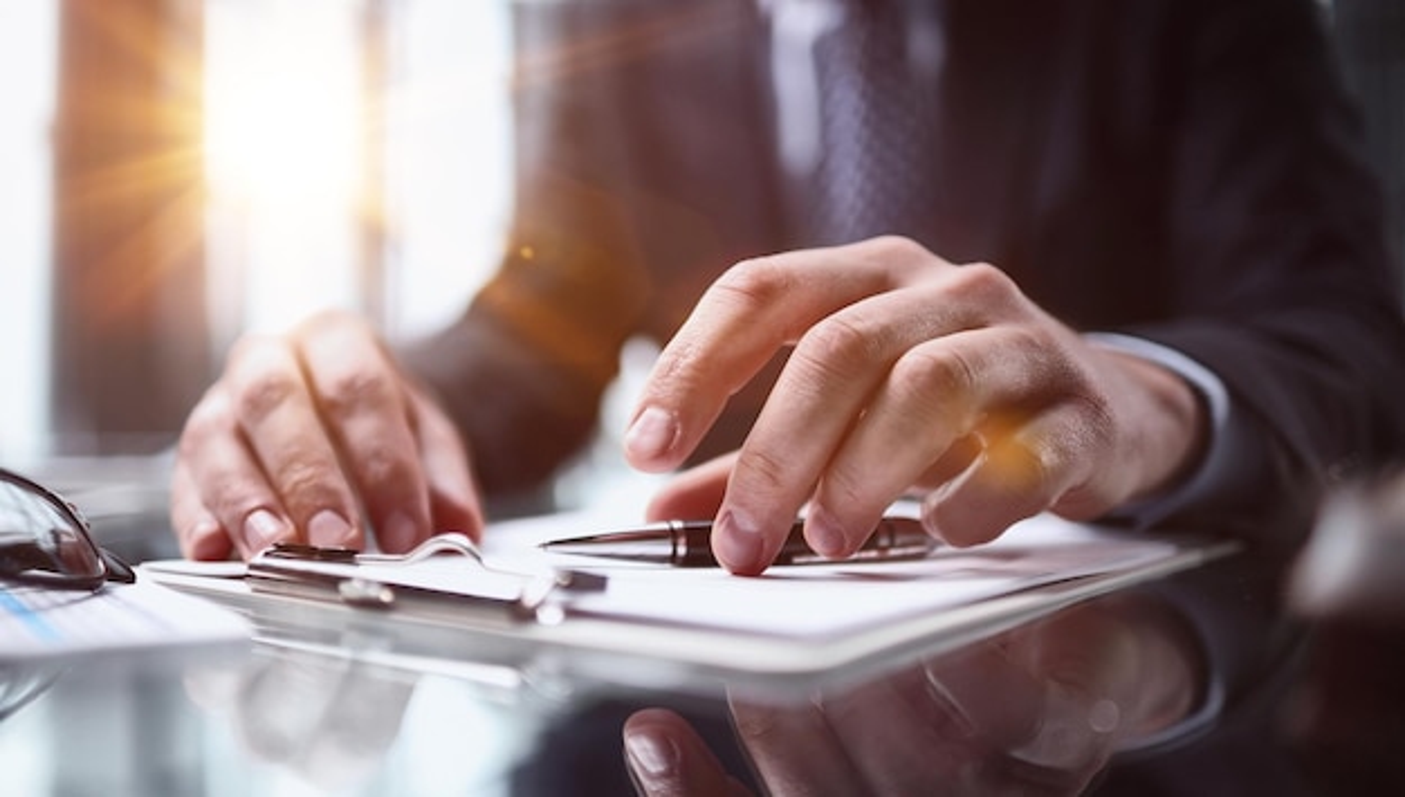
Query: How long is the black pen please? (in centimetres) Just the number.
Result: 14.5
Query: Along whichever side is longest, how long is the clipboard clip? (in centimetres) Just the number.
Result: 11.1
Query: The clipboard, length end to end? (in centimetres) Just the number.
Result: 33.2
